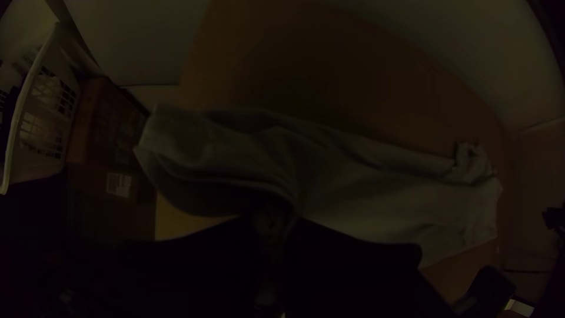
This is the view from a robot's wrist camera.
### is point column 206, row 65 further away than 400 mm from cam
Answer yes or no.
no

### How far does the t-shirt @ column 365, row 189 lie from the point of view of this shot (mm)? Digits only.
174

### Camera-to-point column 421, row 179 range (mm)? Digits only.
185

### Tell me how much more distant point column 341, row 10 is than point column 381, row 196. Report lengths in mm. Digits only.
76

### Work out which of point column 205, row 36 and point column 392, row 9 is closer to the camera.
point column 205, row 36

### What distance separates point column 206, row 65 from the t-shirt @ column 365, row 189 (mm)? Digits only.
206

